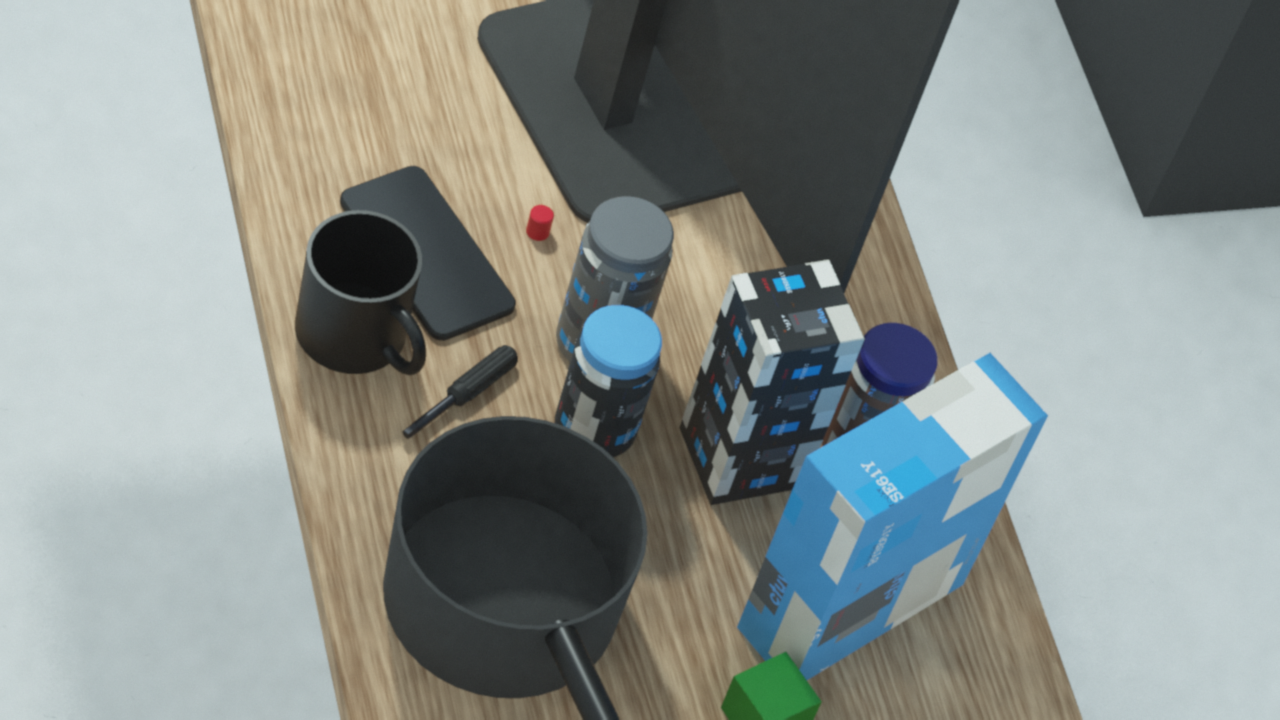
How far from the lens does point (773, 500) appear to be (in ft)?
7.505

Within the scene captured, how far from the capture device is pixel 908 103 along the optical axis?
81.44 inches

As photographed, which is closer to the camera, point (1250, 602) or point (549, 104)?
point (549, 104)

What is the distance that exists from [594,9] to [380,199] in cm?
21.9

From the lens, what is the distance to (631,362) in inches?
86.32

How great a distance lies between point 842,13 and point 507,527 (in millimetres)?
431

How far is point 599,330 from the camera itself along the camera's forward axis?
7.230 feet

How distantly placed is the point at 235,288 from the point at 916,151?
0.829 meters

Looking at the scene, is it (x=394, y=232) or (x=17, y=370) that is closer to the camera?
(x=394, y=232)

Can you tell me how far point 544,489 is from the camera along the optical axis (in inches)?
87.70

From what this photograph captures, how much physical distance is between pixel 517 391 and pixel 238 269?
1.168 m

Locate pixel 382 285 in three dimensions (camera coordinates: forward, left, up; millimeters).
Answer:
(2318, 188, 54)

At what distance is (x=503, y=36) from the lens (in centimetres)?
248.9

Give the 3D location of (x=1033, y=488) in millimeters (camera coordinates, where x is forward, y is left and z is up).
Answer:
(3438, -426, -139)

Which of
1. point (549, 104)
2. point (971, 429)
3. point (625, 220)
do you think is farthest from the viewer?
point (549, 104)

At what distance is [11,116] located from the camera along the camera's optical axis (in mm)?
3476

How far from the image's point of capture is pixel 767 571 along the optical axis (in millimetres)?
2150
